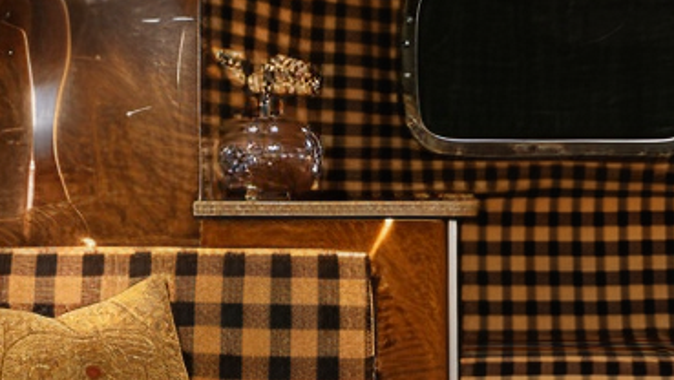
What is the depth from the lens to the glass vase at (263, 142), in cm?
372.5
